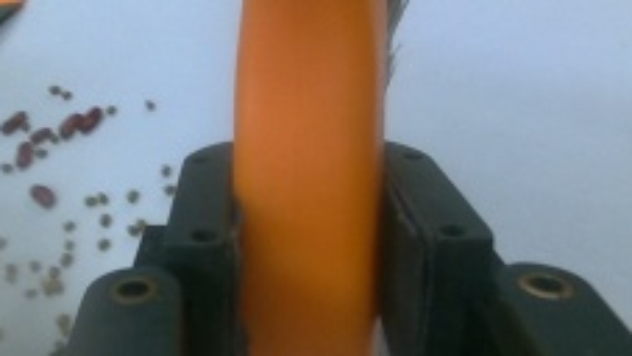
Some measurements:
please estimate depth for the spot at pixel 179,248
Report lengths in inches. roughly 3 inches
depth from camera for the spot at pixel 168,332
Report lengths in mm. roughly 62 millimetres
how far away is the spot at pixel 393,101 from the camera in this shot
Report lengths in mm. roughly 284 millimetres
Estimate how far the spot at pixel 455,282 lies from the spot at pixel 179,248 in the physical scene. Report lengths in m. roughly 0.03 metres
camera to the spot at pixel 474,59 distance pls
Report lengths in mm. roughly 291 millimetres
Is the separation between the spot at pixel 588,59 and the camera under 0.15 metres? no
